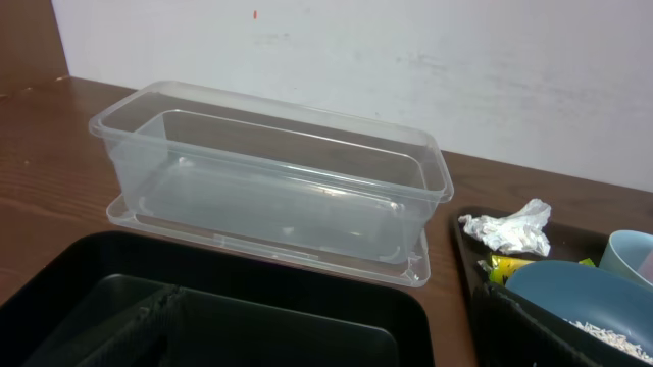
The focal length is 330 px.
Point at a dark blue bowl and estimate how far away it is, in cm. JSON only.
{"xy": [576, 291], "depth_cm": 30.9}
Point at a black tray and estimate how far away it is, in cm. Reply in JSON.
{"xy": [275, 315], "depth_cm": 27.0}
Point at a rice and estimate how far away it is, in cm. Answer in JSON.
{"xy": [634, 351], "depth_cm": 28.4}
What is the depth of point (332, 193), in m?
0.291
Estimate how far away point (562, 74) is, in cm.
53.0
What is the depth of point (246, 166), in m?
0.283
